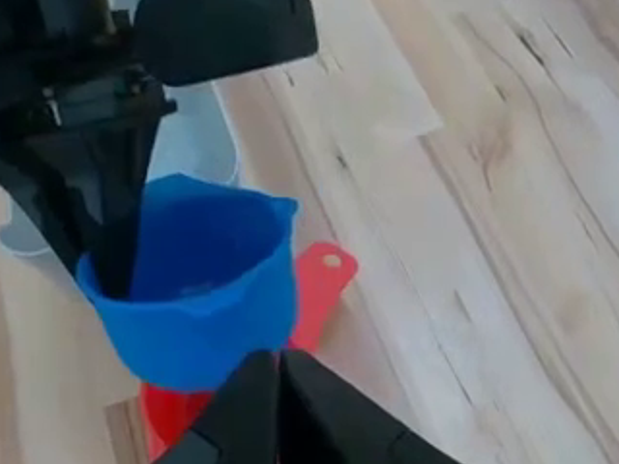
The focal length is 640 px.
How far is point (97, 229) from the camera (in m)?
0.238
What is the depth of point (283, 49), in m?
0.180
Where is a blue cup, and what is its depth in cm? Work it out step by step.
Location: (194, 277)
Edges: (80, 262), (297, 310)
Size in the image = √((297 − 80)² + (310 − 262)²) = 222 px
True size ≈ 8.5 cm
Distance = focal length × true size / size in the image = 640 × 8.5 / 222 = 24.5 cm
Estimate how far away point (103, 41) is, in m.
0.211
